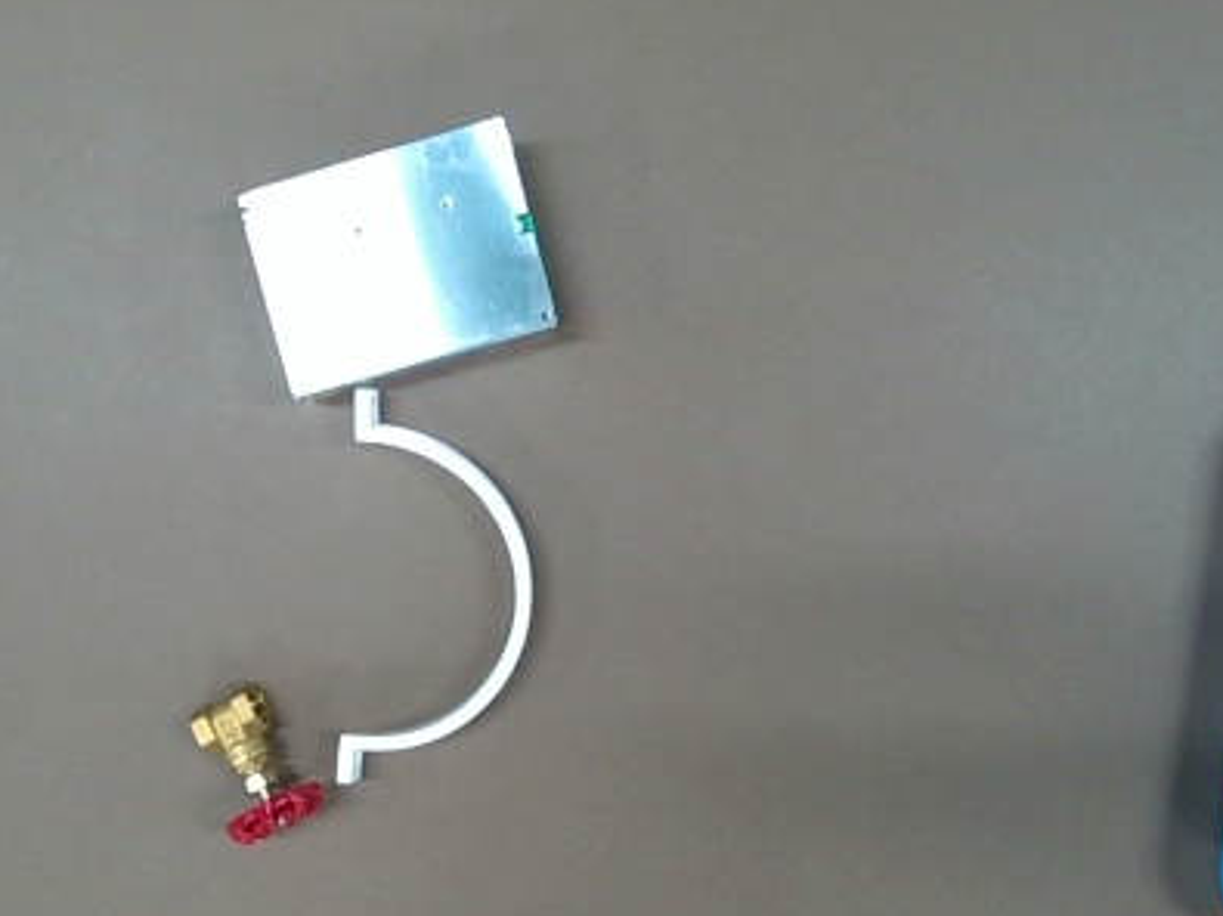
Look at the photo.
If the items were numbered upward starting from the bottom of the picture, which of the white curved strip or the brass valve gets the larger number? the white curved strip
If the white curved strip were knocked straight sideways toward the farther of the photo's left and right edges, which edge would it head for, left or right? right
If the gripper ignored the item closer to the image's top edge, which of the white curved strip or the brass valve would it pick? the brass valve
